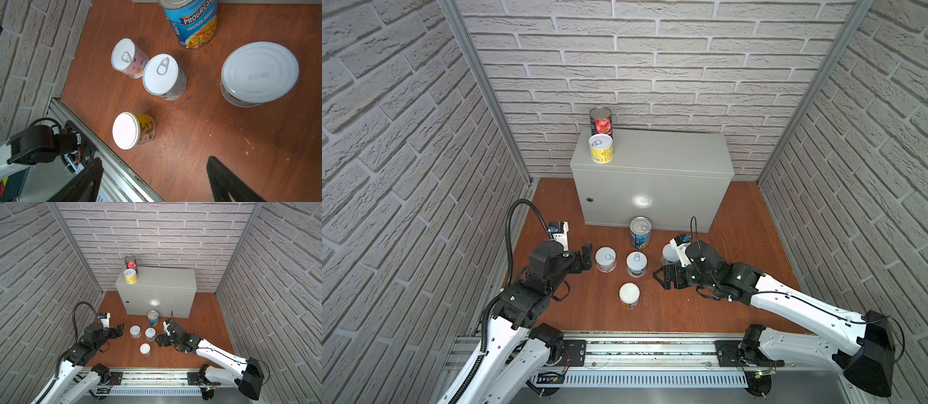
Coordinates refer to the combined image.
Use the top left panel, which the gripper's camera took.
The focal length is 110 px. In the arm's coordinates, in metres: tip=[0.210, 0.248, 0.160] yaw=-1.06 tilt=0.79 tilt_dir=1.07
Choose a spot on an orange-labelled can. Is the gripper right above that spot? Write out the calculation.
Orange-labelled can: at (133, 130)
Going straight down, the gripper lands at: (189, 137)
Error right in the picture ≈ -0.087 m
Error up in the picture ≈ 0.017 m
Picture right, in the arm's axes = (cos(yaw), sin(yaw)) = (cos(-1.06), sin(-1.06)) = (0.489, -0.872)
Picture up, in the arm's axes = (-sin(yaw), cos(yaw)) = (0.872, 0.489)
Move = error right × picture right + error up × picture up = -0.087 × (0.489, -0.872) + 0.017 × (0.872, 0.489) = (-0.028, 0.084) m
Goal = tip + move = (0.210, 0.248) + (-0.028, 0.084) = (0.182, 0.332) m
Length of the move = √((-0.028)² + 0.084²) = 0.089 m
Lined up (within 0.02 m)? 0.089 ≥ 0.02, so no
